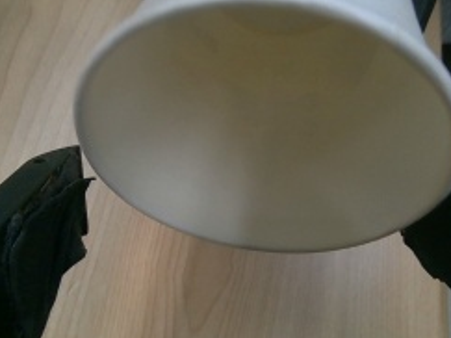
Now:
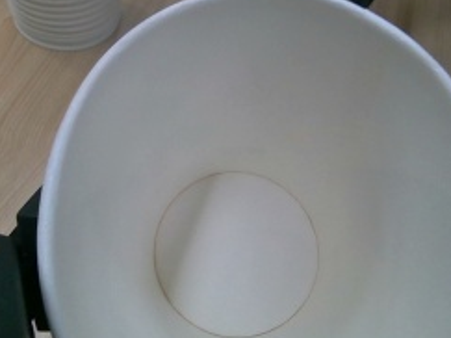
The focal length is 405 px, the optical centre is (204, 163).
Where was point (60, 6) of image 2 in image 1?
out of view
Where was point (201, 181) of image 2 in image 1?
hidden
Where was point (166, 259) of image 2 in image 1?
out of view
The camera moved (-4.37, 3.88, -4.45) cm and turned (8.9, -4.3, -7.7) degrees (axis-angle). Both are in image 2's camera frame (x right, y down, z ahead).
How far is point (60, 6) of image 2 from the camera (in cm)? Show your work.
Match in image 1: out of view, so can't triangulate
Depth by eye ≈ 23.5 cm
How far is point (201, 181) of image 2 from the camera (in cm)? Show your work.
Match in image 1: hidden, so can't triangulate
Depth by eye ≈ 13.2 cm
